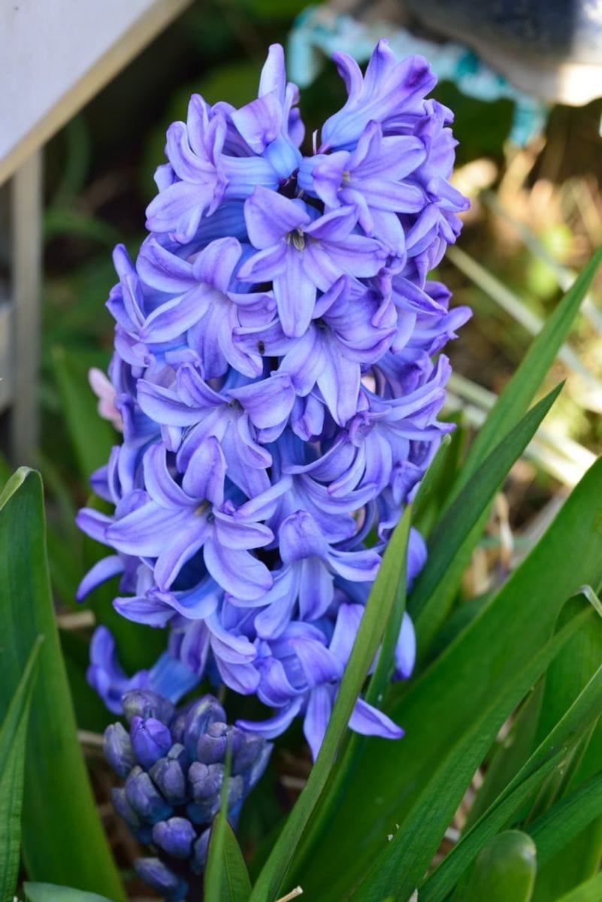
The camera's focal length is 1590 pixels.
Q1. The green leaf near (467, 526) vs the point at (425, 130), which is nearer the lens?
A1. point at (425, 130)

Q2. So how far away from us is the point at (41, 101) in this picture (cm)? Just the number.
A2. 38.3

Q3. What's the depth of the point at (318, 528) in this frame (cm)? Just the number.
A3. 31.2

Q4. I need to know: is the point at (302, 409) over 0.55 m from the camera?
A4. no

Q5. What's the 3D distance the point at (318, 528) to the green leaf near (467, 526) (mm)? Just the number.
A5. 52

